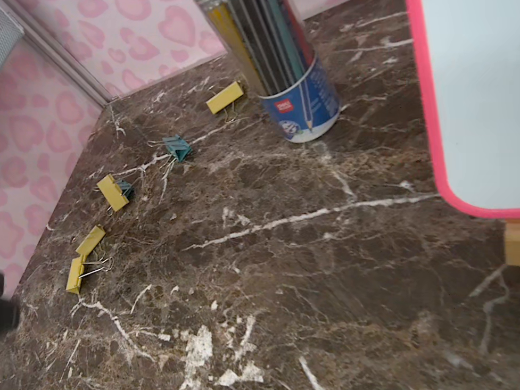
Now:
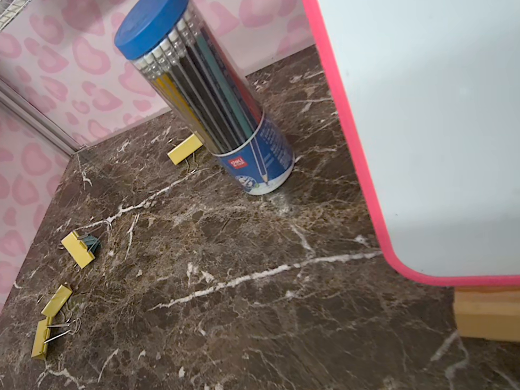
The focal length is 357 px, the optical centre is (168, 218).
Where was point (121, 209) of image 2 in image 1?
[155, 157]
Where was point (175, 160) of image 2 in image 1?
[213, 109]
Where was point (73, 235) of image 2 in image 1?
[108, 179]
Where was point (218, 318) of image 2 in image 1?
[253, 257]
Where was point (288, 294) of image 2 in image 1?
[326, 236]
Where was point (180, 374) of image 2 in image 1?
[212, 307]
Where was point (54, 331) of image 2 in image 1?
[87, 267]
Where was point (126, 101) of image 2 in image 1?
[163, 51]
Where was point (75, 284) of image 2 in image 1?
[108, 227]
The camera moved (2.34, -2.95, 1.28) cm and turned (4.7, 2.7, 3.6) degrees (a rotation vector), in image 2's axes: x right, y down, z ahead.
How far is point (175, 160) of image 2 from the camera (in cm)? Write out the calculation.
Match in image 1: (213, 109)
Lens distortion: small, but non-square pixels can throw off triangulation
Depth by eye ≈ 51.7 cm
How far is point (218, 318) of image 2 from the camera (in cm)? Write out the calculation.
Match in image 1: (253, 257)
Lens distortion: small, but non-square pixels can throw off triangulation
Depth by eye ≈ 35.0 cm
